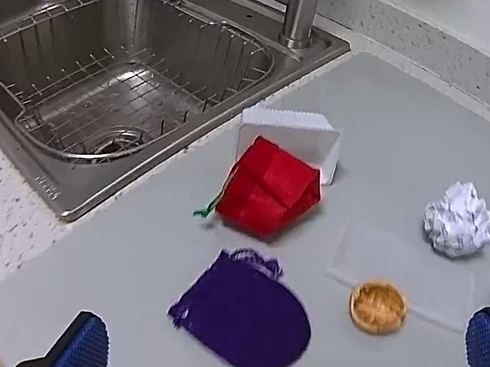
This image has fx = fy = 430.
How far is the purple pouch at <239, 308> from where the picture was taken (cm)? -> 25.0
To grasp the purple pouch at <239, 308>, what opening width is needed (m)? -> 0.076
